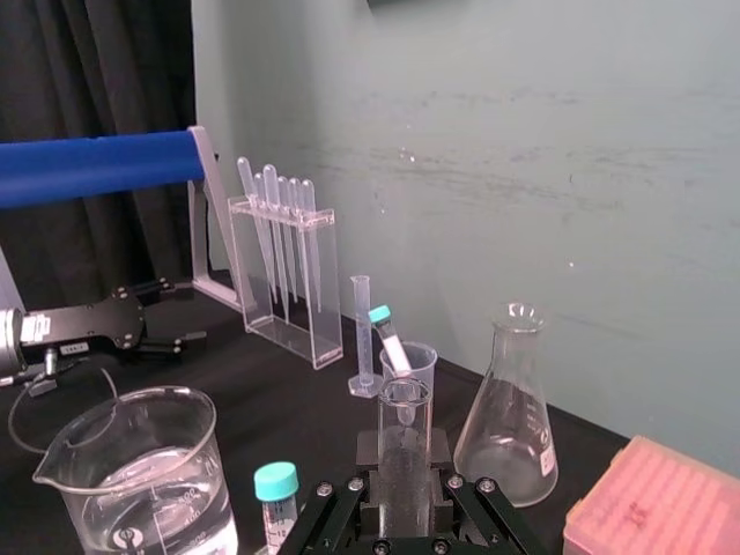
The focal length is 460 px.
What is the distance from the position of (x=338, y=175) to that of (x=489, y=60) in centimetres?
44.4

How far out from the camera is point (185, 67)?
3.687 feet

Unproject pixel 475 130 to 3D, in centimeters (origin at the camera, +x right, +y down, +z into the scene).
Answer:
(16.6, -25.5, 74.7)

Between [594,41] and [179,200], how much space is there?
806 millimetres

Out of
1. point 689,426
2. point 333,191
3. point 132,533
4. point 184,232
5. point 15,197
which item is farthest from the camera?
point 333,191

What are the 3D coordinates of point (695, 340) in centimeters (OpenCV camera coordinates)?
(42.3, 7.4, 59.5)

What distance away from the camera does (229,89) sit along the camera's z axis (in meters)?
1.29

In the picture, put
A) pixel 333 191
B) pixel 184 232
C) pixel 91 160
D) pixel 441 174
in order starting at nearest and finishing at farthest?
pixel 91 160 → pixel 441 174 → pixel 184 232 → pixel 333 191

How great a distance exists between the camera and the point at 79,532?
0.26 meters

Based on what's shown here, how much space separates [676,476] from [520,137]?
1.717 feet

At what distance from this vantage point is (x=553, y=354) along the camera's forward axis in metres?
0.76

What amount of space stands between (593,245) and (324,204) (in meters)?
0.65

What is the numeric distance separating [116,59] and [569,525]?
3.256ft

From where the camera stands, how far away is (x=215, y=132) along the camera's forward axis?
1423 mm

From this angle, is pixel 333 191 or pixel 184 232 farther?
pixel 333 191

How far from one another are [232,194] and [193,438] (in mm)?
1245

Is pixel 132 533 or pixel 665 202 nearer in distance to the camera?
pixel 132 533

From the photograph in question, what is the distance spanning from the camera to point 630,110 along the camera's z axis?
57.5 centimetres

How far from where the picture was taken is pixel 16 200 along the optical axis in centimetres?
51.9

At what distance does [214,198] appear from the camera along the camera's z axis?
0.68m

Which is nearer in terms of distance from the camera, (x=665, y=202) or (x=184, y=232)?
(x=665, y=202)

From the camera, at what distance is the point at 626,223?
618 mm

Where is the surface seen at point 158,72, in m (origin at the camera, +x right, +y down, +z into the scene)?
(-0.428, -0.422, 0.896)
